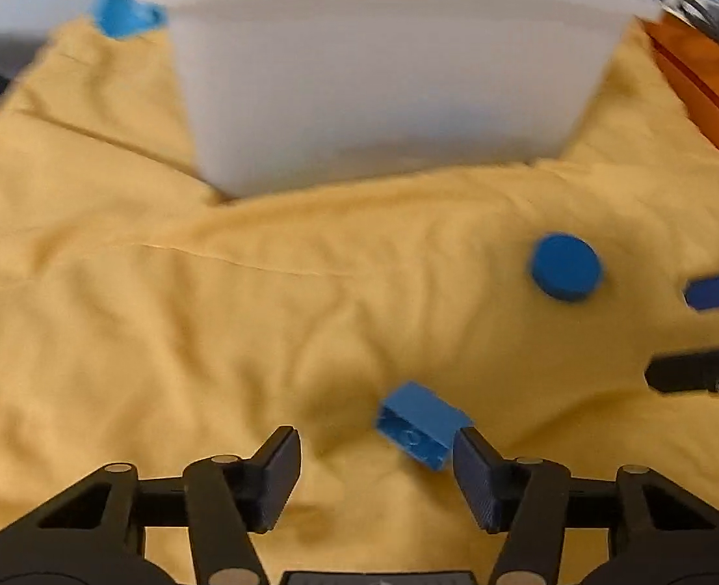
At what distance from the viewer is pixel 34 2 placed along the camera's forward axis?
0.56 meters

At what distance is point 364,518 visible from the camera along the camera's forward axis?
154 millimetres

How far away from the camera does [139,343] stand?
0.19 m

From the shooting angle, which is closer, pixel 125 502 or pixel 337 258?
pixel 125 502

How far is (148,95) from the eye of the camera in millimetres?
291

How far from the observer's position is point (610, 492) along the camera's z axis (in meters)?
0.08

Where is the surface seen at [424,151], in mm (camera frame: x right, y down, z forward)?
(35, -77, 255)

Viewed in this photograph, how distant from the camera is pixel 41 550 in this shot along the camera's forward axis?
5.6 centimetres

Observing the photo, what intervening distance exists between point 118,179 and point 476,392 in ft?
0.71

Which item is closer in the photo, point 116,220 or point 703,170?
point 116,220

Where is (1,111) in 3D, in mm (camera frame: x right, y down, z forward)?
(-267, -140, 271)

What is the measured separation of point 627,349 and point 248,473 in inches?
7.22

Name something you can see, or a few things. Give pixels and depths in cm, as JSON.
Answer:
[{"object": "blue toy brick", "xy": [420, 427], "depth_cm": 16.1}, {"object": "yellow cloth", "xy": [117, 289], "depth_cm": 20.2}, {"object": "white plastic bin", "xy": [377, 62], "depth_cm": 19.8}, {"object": "blue round disc", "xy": [565, 267], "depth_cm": 22.2}]

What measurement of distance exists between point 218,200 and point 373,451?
145 millimetres

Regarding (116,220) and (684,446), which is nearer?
(684,446)

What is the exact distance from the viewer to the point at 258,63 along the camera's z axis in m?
0.18

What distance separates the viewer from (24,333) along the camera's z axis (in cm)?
18.5

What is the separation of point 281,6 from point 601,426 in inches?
8.27
